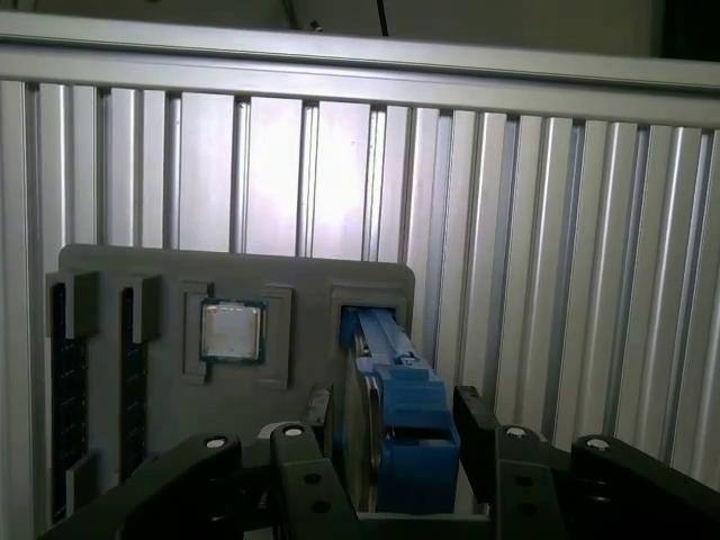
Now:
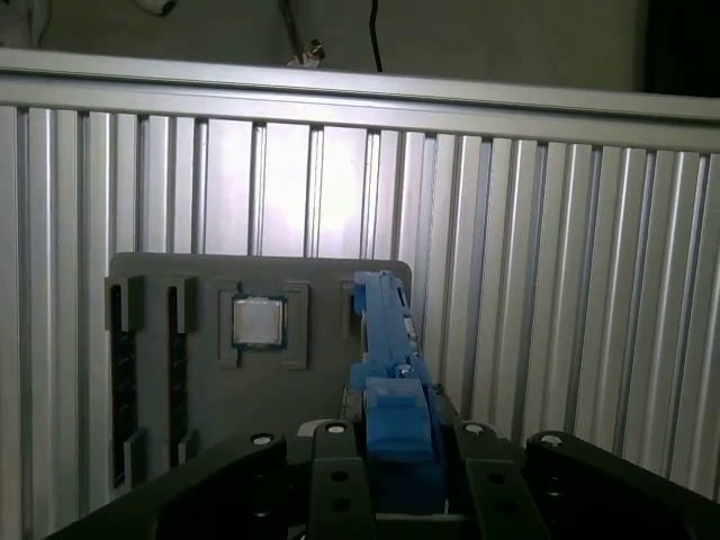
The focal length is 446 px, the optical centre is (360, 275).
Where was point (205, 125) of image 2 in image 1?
[178, 100]
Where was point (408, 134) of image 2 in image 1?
[420, 110]
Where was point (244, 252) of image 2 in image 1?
[225, 249]
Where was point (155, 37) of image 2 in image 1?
hidden
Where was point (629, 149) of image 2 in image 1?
[681, 128]
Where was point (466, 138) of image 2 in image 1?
[488, 116]
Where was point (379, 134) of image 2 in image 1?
[385, 111]
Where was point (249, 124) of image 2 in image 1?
[230, 98]
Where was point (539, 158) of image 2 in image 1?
[574, 139]
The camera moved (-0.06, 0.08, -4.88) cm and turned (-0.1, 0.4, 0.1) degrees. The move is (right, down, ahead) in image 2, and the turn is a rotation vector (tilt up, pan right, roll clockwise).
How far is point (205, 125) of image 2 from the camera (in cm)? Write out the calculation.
Match in image 1: (178, 100)
Lens distortion: small
Corrected for the turn = (178, 100) rotated by (0.1, -0.4, -0.1) degrees = (174, 99)
Parallax in x = 174 − 205 = -31 px
Pixels from centre = 174 − 360 = -186 px
Depth = (focal length × move right − pixels from centre × move ahead) ÷ parallax = (446 × (-0.06) − (-186) × (-4.88)) ÷ (-31) = (-26.76 − 907.68) ÷ (-31) = -934.44 ÷ (-31) = 30.1 cm
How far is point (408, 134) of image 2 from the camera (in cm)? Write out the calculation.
Match in image 1: (420, 110)
Lens distortion: small
Corrected for the turn = (420, 110) rotated by (0.1, -0.4, -0.1) degrees = (417, 109)
Parallax in y = 109 − 134 = -25 px
Pixels from centre = 109 − 275 = -166 px
Depth = (focal length × move down − pixels from centre × move ahead) ÷ parallax = (446 × 0.08 − (-166) × (-4.88)) ÷ (-25) = (35.68 − 810.08) ÷ (-25) = -774.4 ÷ (-25) = 31.0 cm
